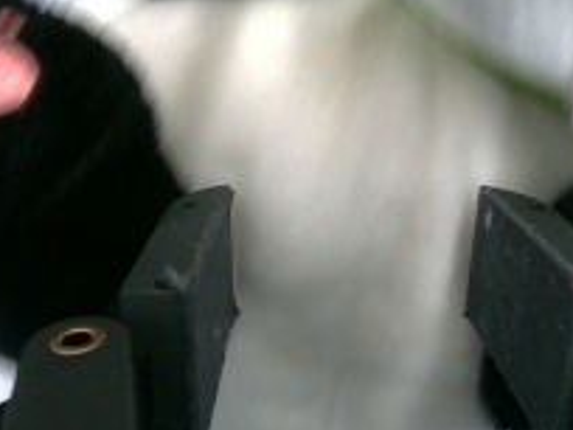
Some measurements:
[request] Compute the norm of the vector from the plush panda at (324, 181) to the surface at (470, 330). (in centimeters) No need to be exact. Answer in JSON.
[reply] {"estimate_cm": 3}
[request] I want to know how far the surface at (470, 251) is from the surface at (341, 243). (in centimeters) No need to be exact. Answer in JSON.
[reply] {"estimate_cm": 2}
[request] need distance the surface at (310, 302) to the surface at (425, 139)
(in centimeters) No need to be exact. Answer in JSON.
[reply] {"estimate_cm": 4}
[request] The plush panda at (324, 181) is how far from the camera in centimeters? No need to be exact. Answer in JSON.
[reply] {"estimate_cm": 11}
